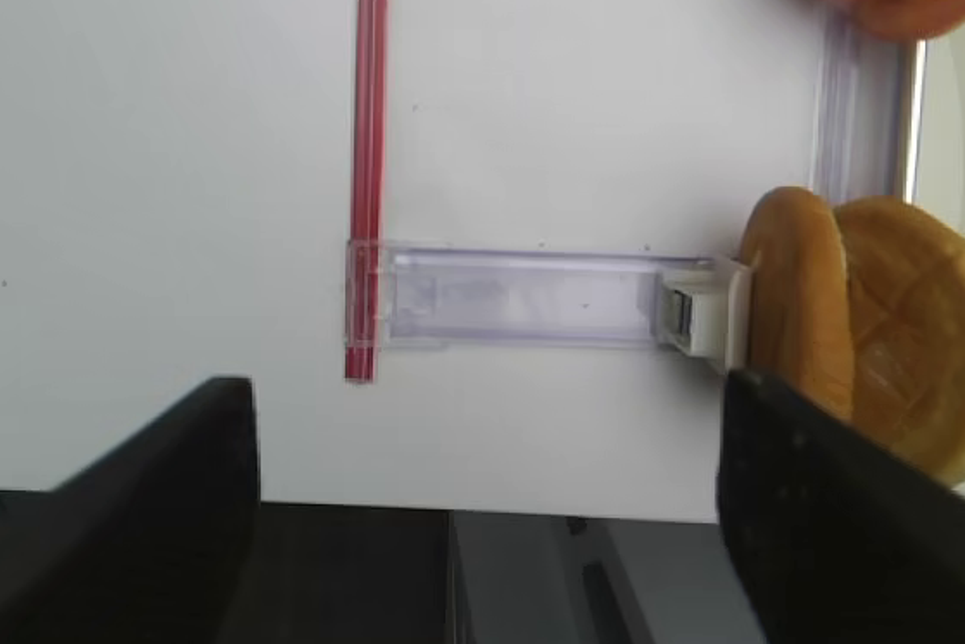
**Is the pointing axis of your fingers within 0.9 inches of the red strip at (368, 164)?**
nope

**Along the line the hand is pointing, how far ahead of the fingertips does the red strip at (368, 164) lie (inches)? A rough figure will do. Say it as you would aloud.**
eight inches

